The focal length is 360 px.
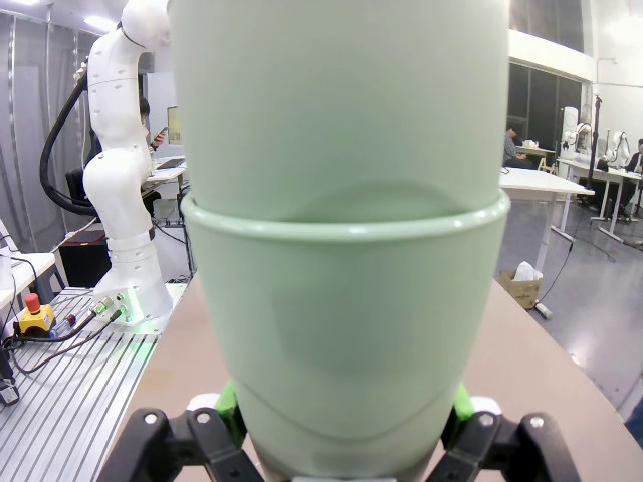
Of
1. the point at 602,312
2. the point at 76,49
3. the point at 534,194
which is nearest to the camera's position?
the point at 534,194

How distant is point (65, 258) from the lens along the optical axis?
1.964 meters

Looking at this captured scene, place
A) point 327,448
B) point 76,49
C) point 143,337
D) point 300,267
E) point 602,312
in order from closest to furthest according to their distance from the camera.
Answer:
point 300,267 → point 327,448 → point 143,337 → point 602,312 → point 76,49

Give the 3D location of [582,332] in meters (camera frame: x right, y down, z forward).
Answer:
(1.721, 0.535, 1.891)

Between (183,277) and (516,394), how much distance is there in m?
2.488

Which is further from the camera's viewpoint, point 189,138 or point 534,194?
point 534,194

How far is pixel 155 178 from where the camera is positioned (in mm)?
2270

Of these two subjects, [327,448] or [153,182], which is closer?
[327,448]

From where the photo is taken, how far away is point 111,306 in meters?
0.739

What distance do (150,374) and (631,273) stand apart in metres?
3.971

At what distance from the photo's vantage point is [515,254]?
9.796 feet

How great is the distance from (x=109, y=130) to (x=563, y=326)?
256.2cm

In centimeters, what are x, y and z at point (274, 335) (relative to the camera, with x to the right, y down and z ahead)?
(-0.9, 1.6, 6.7)

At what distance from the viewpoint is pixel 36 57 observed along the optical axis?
9.011ft

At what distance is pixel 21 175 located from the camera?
114.08 inches

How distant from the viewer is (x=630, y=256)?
2987 mm

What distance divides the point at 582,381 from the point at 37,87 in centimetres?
484.4

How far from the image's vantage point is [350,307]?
2.38 inches

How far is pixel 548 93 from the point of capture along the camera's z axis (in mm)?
5211

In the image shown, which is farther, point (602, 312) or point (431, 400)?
point (602, 312)

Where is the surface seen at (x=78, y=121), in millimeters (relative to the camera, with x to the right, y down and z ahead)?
(-3297, -1784, 3947)

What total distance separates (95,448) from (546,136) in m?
7.265

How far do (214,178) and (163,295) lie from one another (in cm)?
84.1
